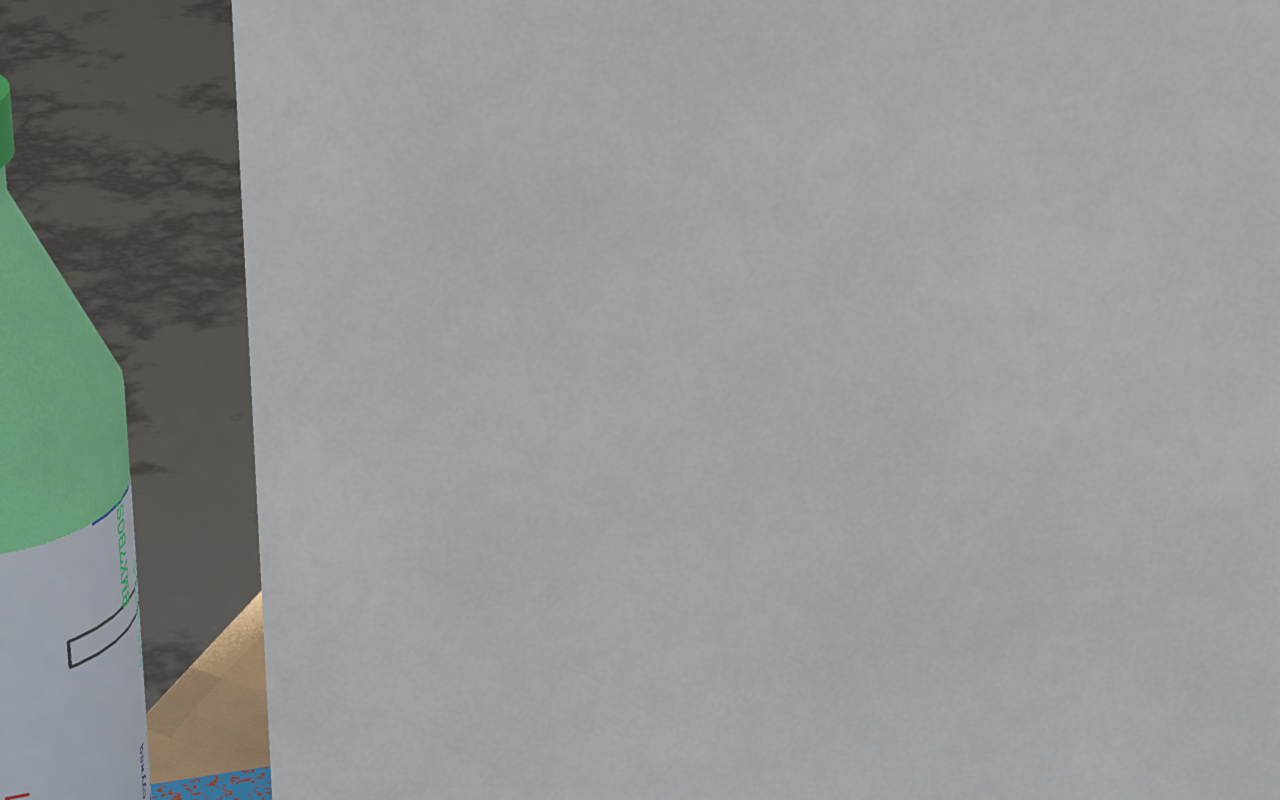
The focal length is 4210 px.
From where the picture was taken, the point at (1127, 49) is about 53.0 cm away.
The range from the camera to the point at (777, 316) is 54.4 cm.
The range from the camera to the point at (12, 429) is 79.7 cm.
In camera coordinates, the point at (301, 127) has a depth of 53.2 cm.
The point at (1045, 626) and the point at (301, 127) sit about 12.1 cm from each other.
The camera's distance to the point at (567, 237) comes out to 53.9 cm.
